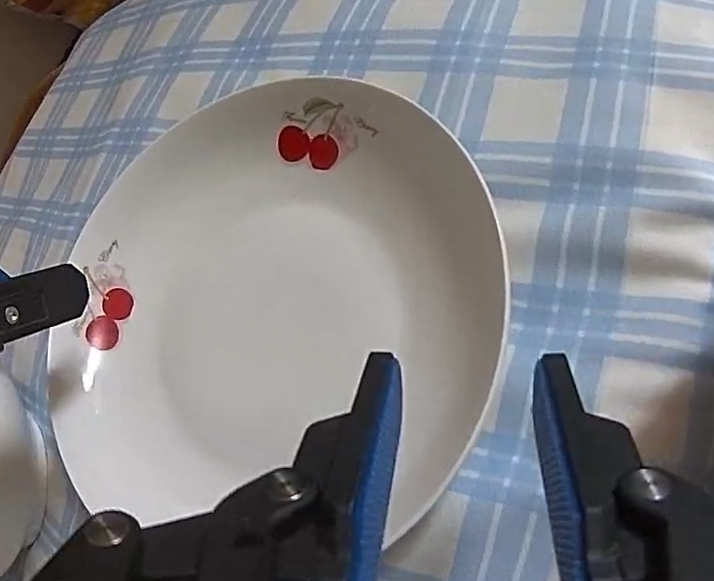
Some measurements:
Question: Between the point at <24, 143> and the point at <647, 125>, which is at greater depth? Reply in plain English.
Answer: The point at <24, 143>, it's more distant.

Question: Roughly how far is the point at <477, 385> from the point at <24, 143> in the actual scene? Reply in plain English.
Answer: Close to 0.370 meters.

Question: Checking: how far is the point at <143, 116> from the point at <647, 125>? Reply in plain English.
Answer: About 0.245 meters.

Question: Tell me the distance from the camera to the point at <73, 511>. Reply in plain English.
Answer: Looks like 0.235 meters.

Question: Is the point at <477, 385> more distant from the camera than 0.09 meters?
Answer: Yes.

